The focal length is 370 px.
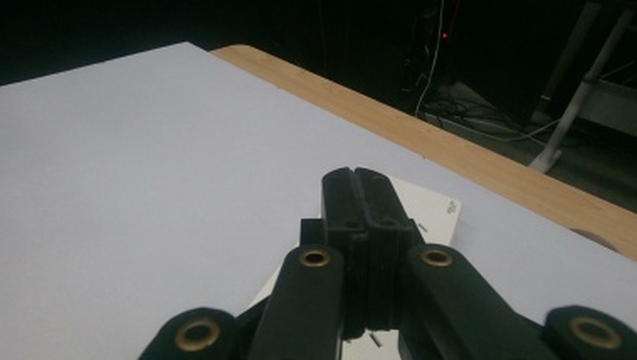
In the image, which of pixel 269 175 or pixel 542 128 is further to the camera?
pixel 542 128

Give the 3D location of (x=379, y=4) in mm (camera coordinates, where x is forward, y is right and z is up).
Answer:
(1470, 244, 712)

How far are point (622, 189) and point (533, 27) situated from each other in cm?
77.4

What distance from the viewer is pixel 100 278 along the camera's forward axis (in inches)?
8.73

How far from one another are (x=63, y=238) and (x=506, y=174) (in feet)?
1.299

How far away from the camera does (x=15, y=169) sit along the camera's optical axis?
292 mm

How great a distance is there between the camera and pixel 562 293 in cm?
24.4

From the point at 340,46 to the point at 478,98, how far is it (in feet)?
3.241

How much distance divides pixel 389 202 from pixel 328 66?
1.599m

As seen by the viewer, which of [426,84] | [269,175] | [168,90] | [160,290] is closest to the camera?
[160,290]

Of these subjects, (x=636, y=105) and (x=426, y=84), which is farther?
(x=426, y=84)

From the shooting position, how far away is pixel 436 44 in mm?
1883

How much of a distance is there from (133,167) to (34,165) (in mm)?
80

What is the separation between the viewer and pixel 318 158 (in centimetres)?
34.0

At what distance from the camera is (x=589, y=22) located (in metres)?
1.469

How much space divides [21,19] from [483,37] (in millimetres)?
1871

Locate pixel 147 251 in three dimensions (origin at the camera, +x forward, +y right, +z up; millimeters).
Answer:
(241, -114, -47)

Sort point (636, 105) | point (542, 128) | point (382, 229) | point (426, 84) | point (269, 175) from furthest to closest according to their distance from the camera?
point (426, 84) > point (542, 128) > point (636, 105) > point (269, 175) > point (382, 229)

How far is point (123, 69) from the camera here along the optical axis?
456 mm

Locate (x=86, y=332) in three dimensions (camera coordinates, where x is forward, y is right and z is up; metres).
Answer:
(0.195, -0.126, -0.082)

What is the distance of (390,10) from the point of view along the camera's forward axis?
1482mm

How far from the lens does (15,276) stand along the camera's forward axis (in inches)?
8.54

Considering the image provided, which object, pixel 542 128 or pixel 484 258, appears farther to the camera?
pixel 542 128
